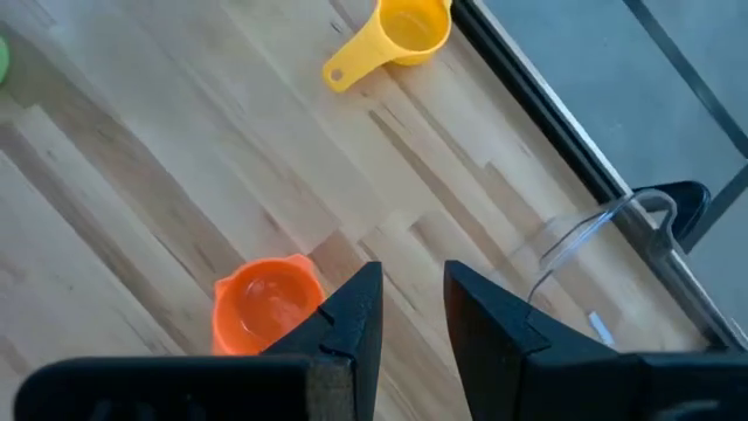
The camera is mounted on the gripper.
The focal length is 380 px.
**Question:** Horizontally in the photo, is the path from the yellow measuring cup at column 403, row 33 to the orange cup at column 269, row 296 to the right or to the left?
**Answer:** Left.

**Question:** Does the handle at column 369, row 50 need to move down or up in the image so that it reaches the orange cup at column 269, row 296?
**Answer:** Down.

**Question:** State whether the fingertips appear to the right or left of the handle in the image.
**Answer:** Right.

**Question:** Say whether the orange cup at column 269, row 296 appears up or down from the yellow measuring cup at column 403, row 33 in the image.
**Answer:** Down.

